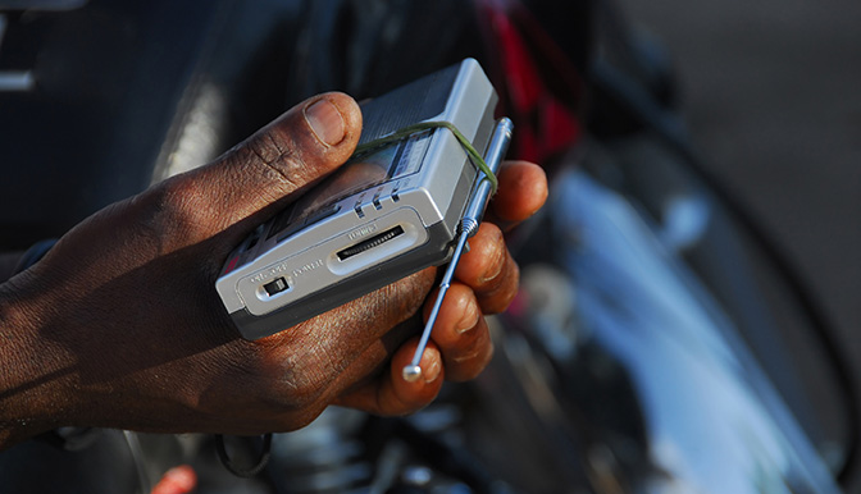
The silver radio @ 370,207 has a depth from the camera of 394 mm.
